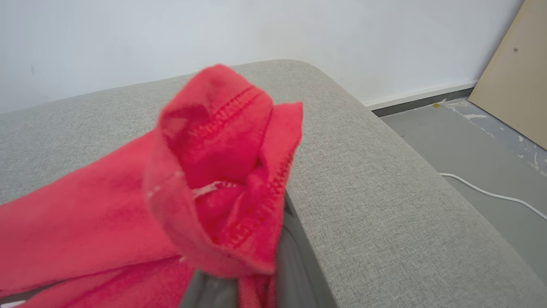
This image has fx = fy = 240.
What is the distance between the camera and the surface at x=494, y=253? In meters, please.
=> 0.167 meters
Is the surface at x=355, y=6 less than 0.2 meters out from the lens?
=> nope
